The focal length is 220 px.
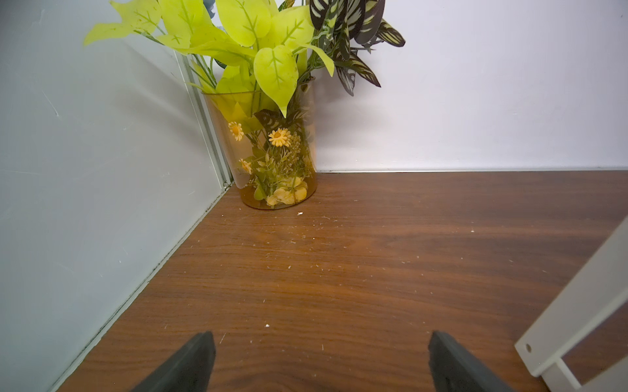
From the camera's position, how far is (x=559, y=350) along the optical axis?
0.143 m

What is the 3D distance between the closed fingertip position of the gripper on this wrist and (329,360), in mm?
109

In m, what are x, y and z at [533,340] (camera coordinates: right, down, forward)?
(0.162, 0.088, 0.162)

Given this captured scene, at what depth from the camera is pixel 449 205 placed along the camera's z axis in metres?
0.346

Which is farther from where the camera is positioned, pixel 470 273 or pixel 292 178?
pixel 292 178

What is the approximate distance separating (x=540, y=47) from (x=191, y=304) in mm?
600

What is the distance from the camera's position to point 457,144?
448 mm

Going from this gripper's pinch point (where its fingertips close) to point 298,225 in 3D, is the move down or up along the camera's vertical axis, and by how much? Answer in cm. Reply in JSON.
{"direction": "up", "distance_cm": 3.3}

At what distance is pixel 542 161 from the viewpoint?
0.437 meters

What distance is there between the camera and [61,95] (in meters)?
0.229

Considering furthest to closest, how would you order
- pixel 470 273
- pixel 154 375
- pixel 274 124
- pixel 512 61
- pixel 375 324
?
pixel 512 61
pixel 274 124
pixel 470 273
pixel 375 324
pixel 154 375

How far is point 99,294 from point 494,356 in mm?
413

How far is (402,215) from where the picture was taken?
33.5 centimetres

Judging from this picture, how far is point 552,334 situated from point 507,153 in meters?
0.416

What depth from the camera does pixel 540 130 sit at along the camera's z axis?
40.9 cm

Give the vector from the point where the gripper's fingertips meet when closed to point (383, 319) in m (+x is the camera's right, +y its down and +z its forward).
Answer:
(0.065, 0.044, 0.114)

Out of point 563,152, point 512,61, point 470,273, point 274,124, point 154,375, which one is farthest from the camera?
point 563,152

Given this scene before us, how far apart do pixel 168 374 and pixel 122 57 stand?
1.229ft

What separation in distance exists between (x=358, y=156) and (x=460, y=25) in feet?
0.831

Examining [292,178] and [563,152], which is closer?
[292,178]

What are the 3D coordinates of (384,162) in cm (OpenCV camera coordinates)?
(15.6, -10.3, 48.8)

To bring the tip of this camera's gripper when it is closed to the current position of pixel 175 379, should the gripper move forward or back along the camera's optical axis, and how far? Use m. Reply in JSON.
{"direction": "back", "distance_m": 0.027}

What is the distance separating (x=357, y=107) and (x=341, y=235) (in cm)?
27.2

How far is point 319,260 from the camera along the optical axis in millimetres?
273

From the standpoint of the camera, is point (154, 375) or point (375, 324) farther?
point (375, 324)

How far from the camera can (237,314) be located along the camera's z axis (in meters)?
0.221

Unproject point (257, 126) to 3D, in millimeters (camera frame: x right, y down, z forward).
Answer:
(-85, -119, 325)
